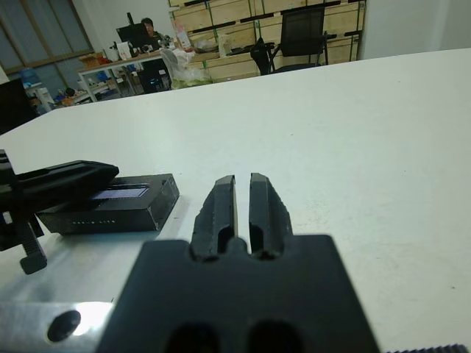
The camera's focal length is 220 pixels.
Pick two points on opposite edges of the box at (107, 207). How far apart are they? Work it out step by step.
Real size: about 4.4 cm
Endpoints: (106, 187), (110, 232)
Apparent size = sqrt((110 - 106)^2 + (232 - 187)^2) = 45 px
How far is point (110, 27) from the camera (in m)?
3.63
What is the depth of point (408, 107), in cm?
29.8
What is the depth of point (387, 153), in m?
0.22
